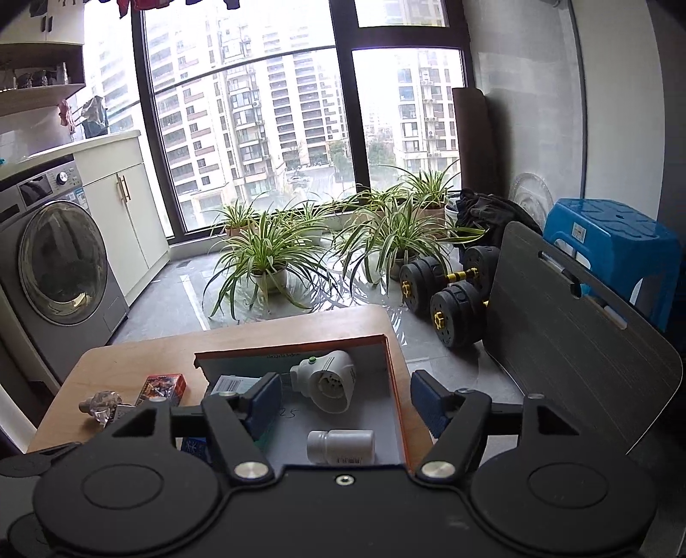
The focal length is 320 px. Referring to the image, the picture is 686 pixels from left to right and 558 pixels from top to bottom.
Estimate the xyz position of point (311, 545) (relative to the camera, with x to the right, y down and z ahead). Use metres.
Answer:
(-0.005, 0.038, 0.039)

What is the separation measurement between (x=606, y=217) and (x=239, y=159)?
1.76m

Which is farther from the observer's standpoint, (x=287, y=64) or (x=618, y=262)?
(x=287, y=64)

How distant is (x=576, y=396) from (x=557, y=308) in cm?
18.3

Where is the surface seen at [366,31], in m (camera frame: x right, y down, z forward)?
(0.118, -1.441, 1.259)

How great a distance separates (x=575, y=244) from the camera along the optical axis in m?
0.52

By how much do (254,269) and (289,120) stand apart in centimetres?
94.7

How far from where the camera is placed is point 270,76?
140.8cm

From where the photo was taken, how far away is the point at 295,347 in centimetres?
33.6

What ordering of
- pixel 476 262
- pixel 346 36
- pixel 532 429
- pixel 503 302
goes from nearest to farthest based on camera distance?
1. pixel 532 429
2. pixel 503 302
3. pixel 476 262
4. pixel 346 36

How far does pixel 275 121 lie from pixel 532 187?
4.476 ft

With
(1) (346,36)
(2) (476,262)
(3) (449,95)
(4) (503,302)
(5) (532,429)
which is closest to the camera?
(5) (532,429)

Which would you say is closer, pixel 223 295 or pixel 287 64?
pixel 223 295

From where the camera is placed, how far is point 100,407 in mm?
308

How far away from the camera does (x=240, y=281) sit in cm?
134.2

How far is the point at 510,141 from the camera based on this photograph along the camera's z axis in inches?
48.96

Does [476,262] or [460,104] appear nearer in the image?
[476,262]

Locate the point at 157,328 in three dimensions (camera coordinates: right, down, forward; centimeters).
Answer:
(-80.4, 11.9, 120.5)

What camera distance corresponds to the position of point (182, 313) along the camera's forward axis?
4.214 feet

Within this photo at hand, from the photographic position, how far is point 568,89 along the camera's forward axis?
0.73 metres

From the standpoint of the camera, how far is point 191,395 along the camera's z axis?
1.162 ft

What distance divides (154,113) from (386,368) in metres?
2.02

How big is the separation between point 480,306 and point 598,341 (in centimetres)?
39.1
